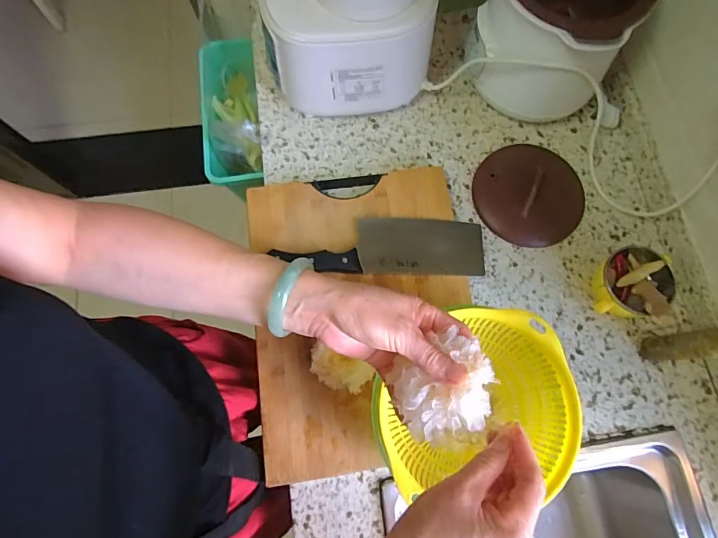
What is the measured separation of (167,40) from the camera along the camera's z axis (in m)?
2.064

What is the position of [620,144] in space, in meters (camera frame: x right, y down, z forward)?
(0.422, -0.202, 0.654)

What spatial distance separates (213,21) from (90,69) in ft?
5.982

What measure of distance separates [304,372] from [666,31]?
0.703 meters

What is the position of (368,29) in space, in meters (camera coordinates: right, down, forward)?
(0.013, -0.298, 0.525)

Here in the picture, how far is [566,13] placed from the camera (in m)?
0.484

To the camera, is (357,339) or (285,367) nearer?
(357,339)

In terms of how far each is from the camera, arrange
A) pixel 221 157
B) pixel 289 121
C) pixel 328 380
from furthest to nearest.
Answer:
pixel 221 157
pixel 289 121
pixel 328 380

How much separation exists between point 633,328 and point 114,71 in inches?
96.45

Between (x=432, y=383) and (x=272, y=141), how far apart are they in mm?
485

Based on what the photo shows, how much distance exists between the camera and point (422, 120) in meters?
0.676

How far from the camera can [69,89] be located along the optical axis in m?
2.153

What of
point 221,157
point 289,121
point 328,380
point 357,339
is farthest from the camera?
point 221,157

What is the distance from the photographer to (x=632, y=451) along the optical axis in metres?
0.533

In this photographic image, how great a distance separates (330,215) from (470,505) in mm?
418

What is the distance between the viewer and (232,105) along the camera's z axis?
813 mm

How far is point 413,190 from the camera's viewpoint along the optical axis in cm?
62.4

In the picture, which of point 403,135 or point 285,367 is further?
point 403,135

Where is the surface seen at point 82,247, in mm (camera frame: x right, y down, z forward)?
(-208, -16, 332)

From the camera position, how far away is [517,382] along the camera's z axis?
1.699 feet

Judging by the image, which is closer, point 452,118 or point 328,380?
point 328,380

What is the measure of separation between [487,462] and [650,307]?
36.1 cm

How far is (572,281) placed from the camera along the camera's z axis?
0.595 meters
